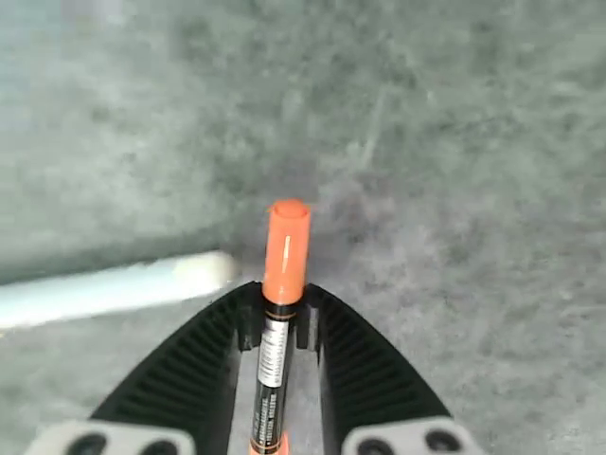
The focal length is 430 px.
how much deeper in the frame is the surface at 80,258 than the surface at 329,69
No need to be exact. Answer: Seen from the camera, the surface at 80,258 lies further off than the surface at 329,69 by about 3 centimeters.
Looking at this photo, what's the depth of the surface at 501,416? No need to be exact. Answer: In this image, the depth of the surface at 501,416 is roughly 18 centimeters.
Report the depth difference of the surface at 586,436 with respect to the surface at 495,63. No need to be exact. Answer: From the camera, the surface at 586,436 is more distant than the surface at 495,63 by 9 centimeters.
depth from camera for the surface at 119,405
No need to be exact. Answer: From the viewpoint of this photo, the surface at 119,405 is 8 centimeters away.
